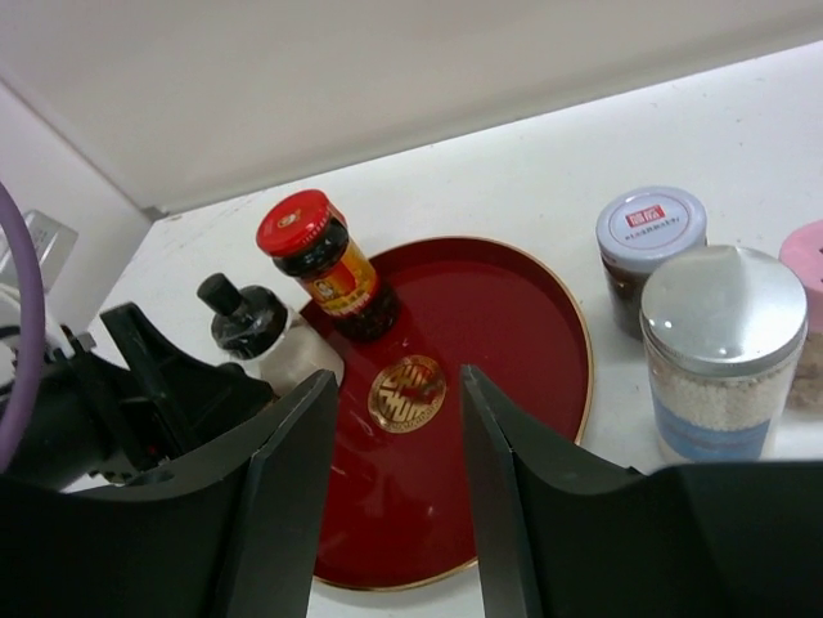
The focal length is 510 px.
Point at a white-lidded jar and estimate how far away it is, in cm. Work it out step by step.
Position in the image: (647, 225)
Endpoints: (609, 292), (679, 190)
Span in the image = sqrt((679 - 609)**2 + (292 - 190)**2) = 124 px
True span ~ 7.5 cm
Depth = focal length * true span / span in the image = 510 * 7.5 / 124 = 30.8 cm
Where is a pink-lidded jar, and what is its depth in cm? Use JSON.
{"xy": [801, 251], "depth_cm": 23.9}
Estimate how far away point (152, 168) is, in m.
0.81
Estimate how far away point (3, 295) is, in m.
0.24
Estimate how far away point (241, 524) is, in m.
0.07
